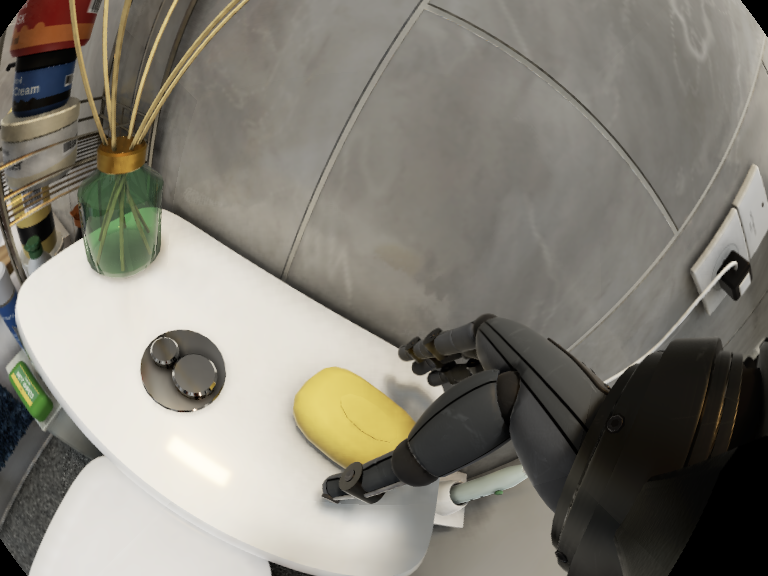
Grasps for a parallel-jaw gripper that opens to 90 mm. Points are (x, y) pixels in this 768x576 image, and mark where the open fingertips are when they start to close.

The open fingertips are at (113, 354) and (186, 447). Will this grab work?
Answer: No

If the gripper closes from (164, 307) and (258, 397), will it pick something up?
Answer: No

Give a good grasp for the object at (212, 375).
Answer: [[159, 320], [219, 422]]

